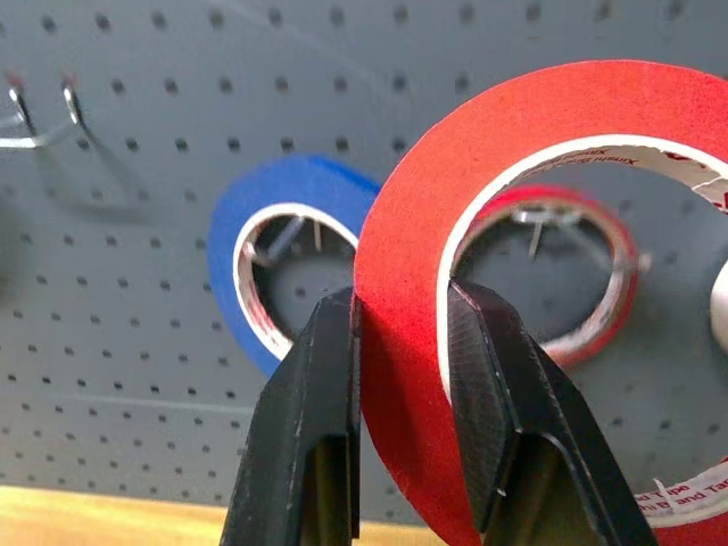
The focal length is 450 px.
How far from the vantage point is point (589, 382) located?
0.735ft

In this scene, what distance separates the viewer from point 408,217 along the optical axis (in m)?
0.093

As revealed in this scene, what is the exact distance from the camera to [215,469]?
0.998 ft

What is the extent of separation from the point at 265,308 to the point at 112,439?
176 millimetres

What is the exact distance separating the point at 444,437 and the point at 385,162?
0.132m

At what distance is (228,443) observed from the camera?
0.952 ft

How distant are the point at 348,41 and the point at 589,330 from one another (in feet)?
0.534

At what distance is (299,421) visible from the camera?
61mm

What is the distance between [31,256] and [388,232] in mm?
239

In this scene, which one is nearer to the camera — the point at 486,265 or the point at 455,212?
the point at 455,212

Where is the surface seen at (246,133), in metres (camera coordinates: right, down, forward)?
(-0.049, -0.061, 0.197)

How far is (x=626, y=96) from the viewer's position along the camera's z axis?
8.9 centimetres

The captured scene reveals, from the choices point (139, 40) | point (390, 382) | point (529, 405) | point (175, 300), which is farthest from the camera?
point (175, 300)

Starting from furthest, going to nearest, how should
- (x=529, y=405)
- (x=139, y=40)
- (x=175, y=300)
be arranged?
(x=175, y=300)
(x=139, y=40)
(x=529, y=405)

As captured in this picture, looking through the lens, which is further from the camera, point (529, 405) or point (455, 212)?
point (455, 212)

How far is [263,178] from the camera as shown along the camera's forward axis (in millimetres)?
191

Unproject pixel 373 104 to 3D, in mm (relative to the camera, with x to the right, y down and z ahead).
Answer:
(6, -70, 186)

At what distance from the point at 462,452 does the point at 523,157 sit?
5.9 centimetres

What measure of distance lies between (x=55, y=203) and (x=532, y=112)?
233 millimetres

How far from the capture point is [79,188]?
0.220 metres

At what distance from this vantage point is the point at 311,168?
0.608 ft

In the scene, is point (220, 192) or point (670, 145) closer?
point (670, 145)

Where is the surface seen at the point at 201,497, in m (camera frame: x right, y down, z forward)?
(-0.112, 0.162, 0.319)
